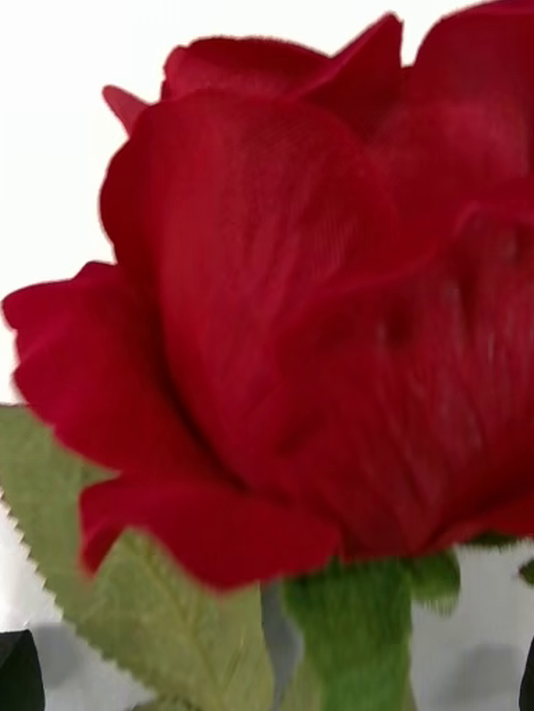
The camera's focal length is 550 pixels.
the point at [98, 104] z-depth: 11.3 cm.
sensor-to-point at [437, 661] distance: 10.5 cm.
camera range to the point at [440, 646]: 10.5 cm.
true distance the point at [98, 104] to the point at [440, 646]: 12.9 cm.
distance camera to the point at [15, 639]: 9.5 cm.
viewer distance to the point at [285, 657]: 10.2 cm.
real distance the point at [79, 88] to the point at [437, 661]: 13.6 cm.
